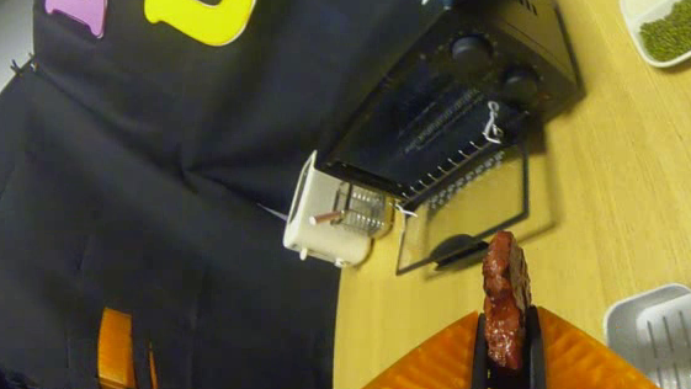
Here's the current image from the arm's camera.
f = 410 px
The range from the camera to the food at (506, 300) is 11.1cm.
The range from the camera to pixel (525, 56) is 32.1cm.
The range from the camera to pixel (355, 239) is 79.0cm.
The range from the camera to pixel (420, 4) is 36.4cm.
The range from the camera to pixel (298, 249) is 78.9cm.
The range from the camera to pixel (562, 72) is 32.7cm.
